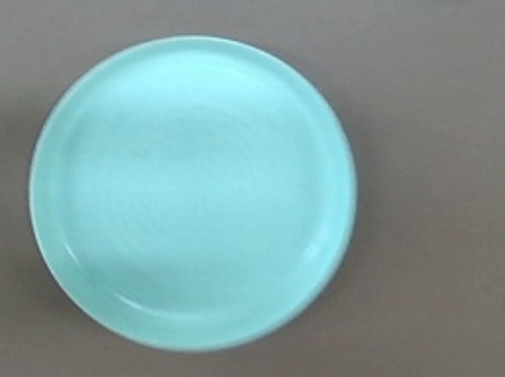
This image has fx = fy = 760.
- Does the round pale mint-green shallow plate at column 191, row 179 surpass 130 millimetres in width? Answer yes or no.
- yes
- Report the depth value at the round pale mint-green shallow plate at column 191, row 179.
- 449 millimetres
